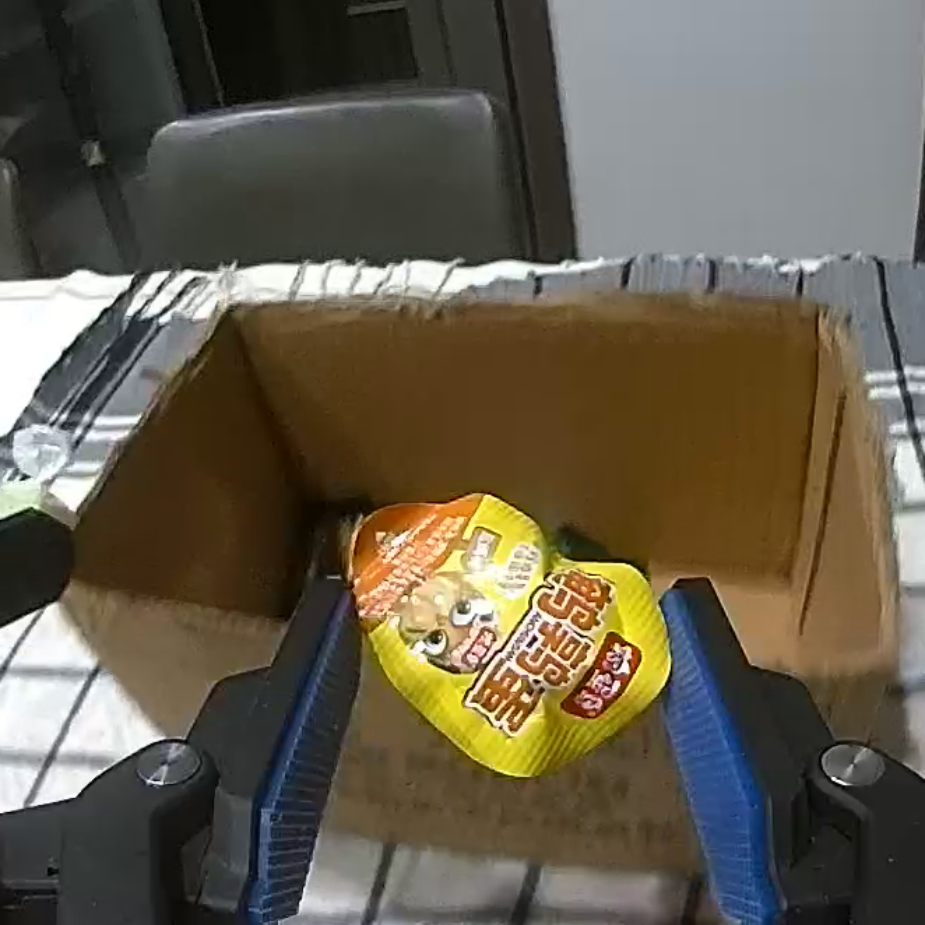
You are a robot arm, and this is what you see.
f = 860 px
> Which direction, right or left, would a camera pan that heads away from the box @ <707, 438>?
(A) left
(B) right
A
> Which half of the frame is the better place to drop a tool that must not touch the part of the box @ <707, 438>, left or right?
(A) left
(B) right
A
